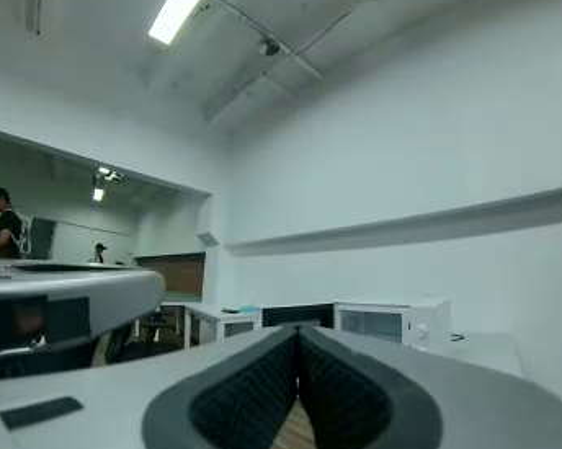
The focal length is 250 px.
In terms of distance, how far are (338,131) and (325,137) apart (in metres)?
0.134

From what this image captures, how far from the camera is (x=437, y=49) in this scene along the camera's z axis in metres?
1.296

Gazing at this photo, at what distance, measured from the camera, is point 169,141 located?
266.4cm

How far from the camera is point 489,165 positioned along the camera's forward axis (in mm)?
1035

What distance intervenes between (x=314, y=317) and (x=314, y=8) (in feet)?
7.448

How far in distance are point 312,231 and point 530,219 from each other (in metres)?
1.438

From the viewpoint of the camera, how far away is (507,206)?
1048 millimetres

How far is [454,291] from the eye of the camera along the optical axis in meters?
1.210

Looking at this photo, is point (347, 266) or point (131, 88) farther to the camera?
point (131, 88)

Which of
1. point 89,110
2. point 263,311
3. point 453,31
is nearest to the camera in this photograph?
point 263,311

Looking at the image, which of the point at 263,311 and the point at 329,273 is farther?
the point at 329,273

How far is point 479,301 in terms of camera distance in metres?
1.098

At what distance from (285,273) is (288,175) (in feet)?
2.980

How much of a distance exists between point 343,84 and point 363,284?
167.2cm

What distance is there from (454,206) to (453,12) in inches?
59.27

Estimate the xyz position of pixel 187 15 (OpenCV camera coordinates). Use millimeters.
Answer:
(-669, -1409, 1316)

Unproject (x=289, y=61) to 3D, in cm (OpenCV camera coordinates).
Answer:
(6.5, -151.0, 201.3)

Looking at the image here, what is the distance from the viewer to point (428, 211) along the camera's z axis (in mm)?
1269

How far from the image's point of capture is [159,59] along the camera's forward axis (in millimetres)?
2131

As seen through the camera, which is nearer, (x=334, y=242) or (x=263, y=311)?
(x=263, y=311)

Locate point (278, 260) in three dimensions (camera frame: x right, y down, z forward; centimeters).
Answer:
(-2.5, 34.6, 236.2)

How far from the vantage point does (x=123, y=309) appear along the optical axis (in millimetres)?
122

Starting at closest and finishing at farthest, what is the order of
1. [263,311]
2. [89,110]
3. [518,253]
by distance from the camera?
1. [263,311]
2. [518,253]
3. [89,110]
